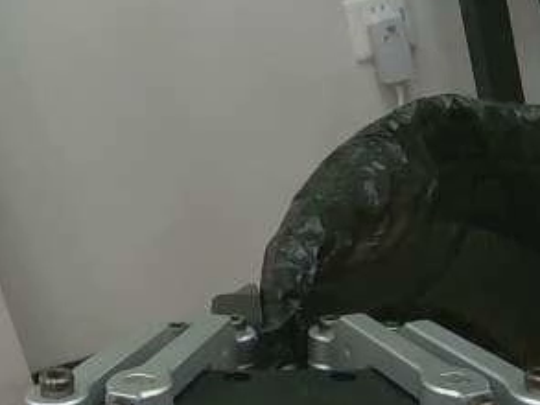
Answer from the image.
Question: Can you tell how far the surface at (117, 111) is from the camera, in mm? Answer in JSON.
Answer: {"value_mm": 921}

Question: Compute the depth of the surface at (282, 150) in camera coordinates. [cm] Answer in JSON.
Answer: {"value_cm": 97.5}

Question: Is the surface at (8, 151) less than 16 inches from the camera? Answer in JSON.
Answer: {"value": false}

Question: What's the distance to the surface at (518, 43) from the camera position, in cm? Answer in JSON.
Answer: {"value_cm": 100.0}

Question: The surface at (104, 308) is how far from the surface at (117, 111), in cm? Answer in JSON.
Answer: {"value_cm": 26.9}

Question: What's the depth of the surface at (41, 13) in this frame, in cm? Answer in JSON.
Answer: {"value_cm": 87.2}

